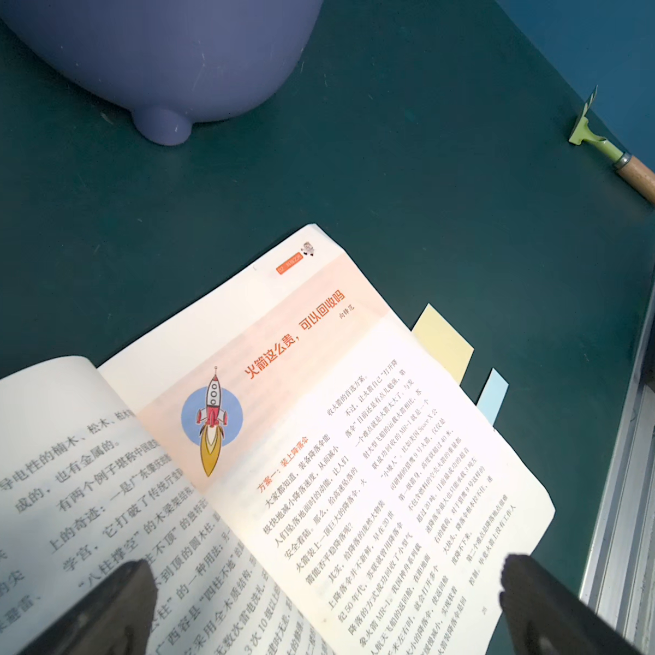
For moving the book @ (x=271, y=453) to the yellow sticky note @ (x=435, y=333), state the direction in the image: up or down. up
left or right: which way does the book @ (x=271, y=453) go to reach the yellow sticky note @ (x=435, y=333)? right
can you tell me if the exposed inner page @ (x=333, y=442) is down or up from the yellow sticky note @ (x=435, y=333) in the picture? down
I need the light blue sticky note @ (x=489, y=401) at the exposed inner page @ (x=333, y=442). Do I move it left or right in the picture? left
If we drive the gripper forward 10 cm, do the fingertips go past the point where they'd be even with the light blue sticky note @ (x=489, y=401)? no
